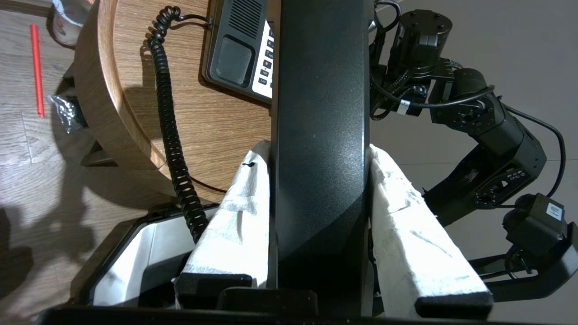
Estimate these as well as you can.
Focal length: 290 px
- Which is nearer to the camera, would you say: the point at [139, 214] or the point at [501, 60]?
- Between the point at [501, 60] and the point at [139, 214], the nearer to the camera turns out to be the point at [501, 60].
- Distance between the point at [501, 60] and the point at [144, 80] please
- Between the point at [501, 60] and the point at [144, 80], the distance is 31.5 in.
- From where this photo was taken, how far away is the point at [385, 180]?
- The point at [385, 180] has a depth from the camera of 3.4 in.
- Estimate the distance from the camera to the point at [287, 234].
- The distance from the camera to the point at [287, 234] is 3.7 in.
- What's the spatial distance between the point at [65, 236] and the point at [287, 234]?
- The distance separating the point at [65, 236] and the point at [287, 234] is roughly 36.0 in.
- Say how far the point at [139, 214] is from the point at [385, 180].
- In the real scene, the point at [139, 214] and the point at [385, 180] are separated by 37.5 in, point to point.
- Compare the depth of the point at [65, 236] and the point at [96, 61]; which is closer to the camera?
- Between the point at [65, 236] and the point at [96, 61], the lens is nearest to the point at [96, 61].
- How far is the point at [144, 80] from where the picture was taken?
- Relative to the camera, the point at [144, 80] sits at a depth of 13.6 in.
